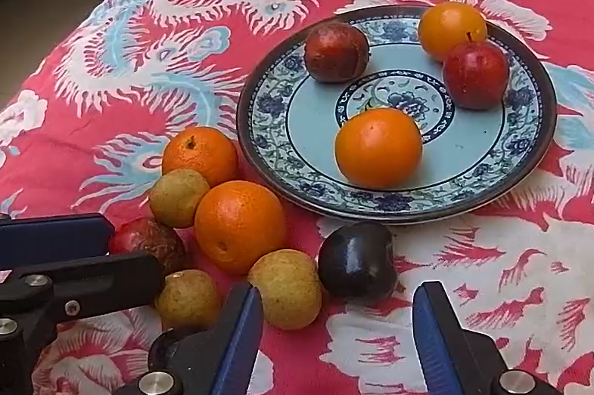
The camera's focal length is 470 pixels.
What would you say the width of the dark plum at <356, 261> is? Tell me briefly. Probably around 26 mm.
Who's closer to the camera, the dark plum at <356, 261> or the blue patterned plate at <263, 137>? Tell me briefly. Closer: the dark plum
